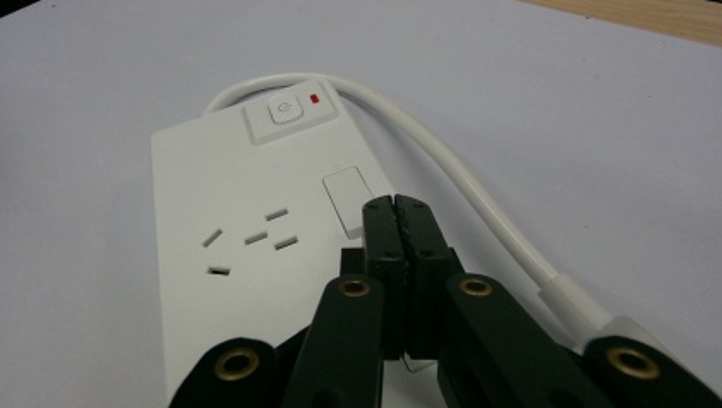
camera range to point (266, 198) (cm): 13.5
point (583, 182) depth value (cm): 15.5
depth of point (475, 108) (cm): 18.8
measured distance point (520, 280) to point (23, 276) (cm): 20.0
